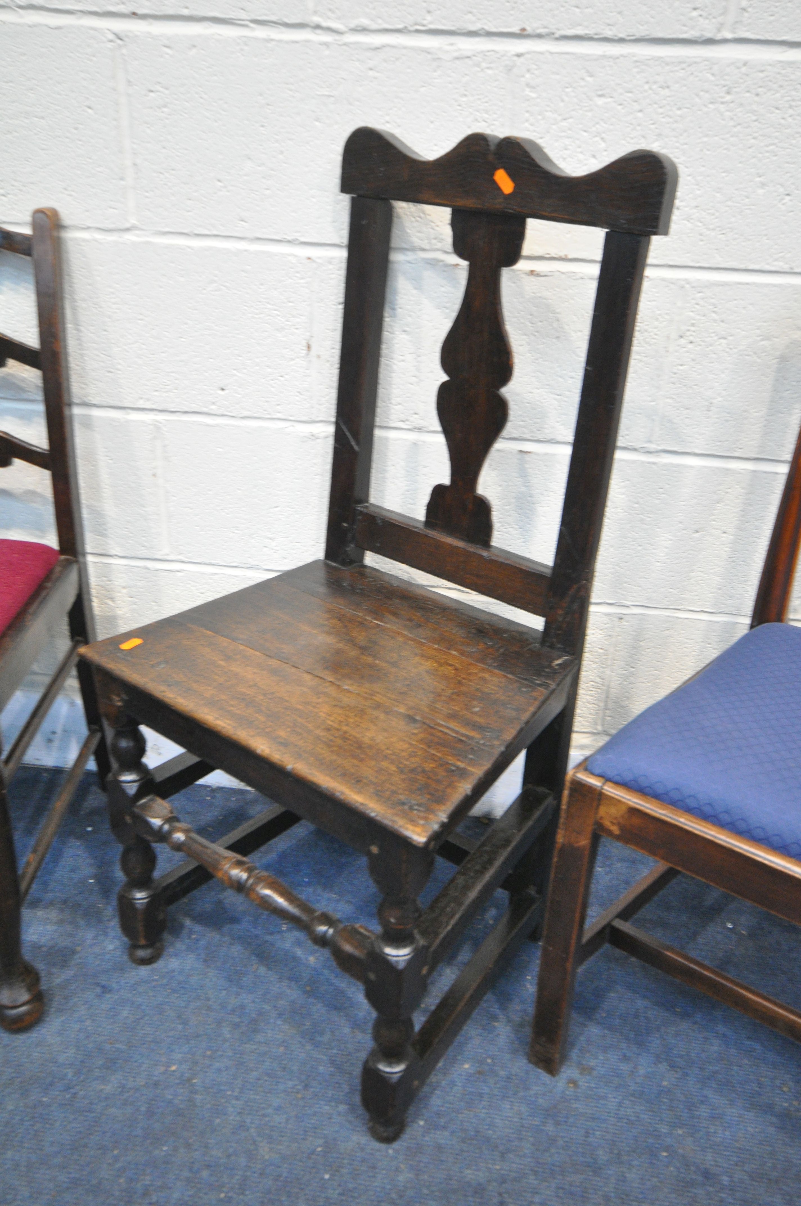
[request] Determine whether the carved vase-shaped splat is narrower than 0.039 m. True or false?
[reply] False
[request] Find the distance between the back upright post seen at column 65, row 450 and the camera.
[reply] 1.60 m
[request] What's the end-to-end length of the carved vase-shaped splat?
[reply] 0.39 m
